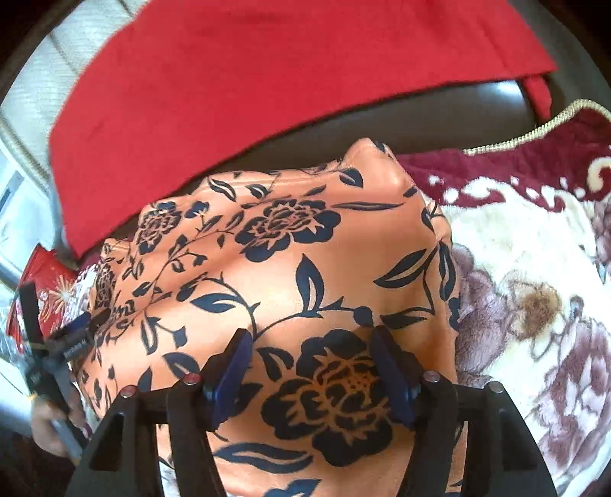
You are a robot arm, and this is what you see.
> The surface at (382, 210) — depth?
146 mm.
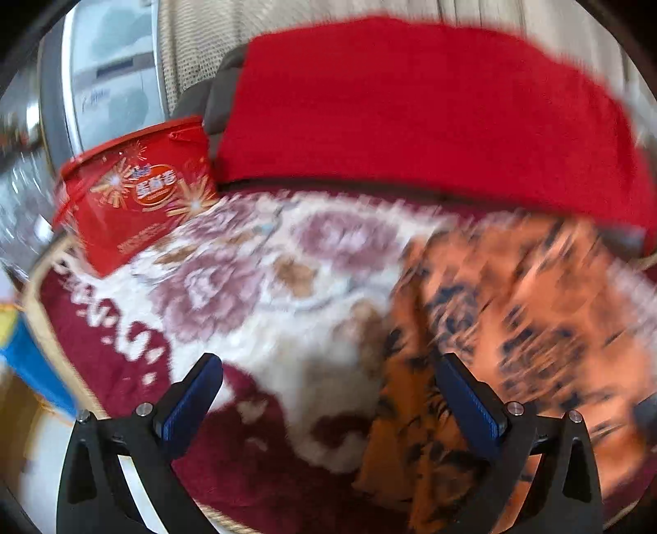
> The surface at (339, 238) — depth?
301 mm.
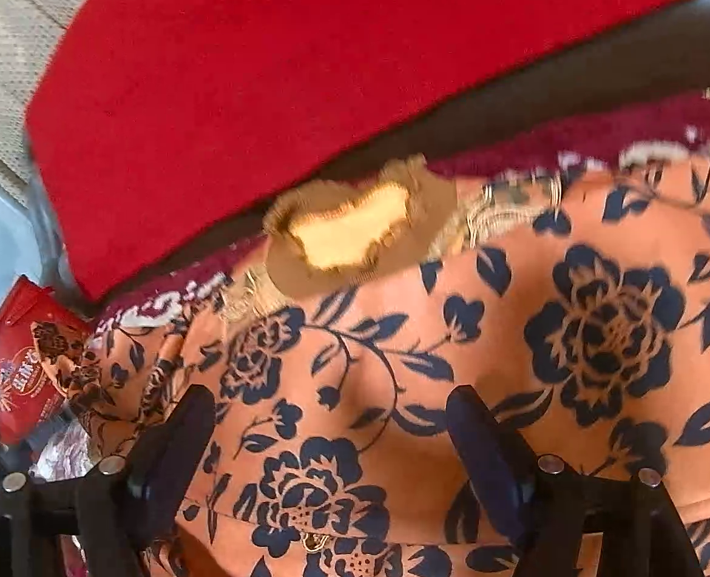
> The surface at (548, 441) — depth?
122 mm.
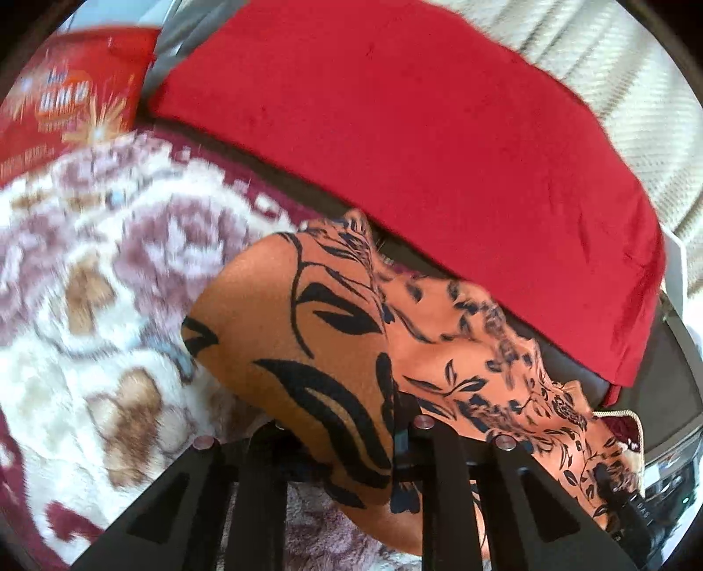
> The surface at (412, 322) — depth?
231 mm.
